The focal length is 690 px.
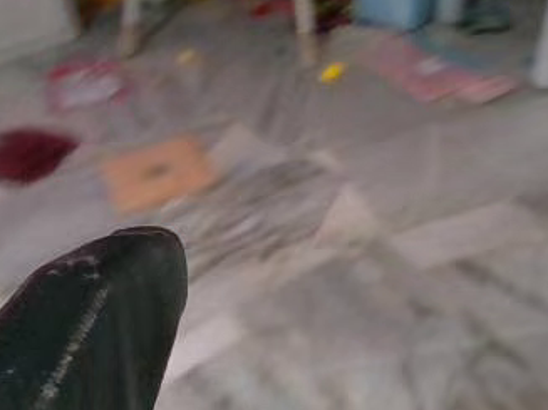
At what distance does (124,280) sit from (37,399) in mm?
17

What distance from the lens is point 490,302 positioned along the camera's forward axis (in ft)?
3.659

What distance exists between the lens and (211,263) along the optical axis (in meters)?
1.260

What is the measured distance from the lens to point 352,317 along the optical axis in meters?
1.126

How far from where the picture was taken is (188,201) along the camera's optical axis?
1407 mm

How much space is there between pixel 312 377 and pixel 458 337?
0.242 metres

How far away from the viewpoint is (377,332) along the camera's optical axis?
109.4cm

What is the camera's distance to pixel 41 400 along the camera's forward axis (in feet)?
0.205

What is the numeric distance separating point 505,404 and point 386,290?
11.26 inches

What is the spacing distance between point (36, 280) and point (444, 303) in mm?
1099

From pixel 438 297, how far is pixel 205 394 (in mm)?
413

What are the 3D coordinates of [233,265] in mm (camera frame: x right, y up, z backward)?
(-69, -109, -1250)

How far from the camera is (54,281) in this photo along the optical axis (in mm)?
80

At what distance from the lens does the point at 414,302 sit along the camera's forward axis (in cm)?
113.7

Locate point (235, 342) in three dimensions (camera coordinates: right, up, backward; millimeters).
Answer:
(-60, -221, -1113)

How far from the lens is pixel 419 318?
1106 mm

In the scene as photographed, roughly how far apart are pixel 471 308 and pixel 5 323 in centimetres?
110.5

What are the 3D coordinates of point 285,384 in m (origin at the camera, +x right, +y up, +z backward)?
(0.019, -0.272, -1.038)
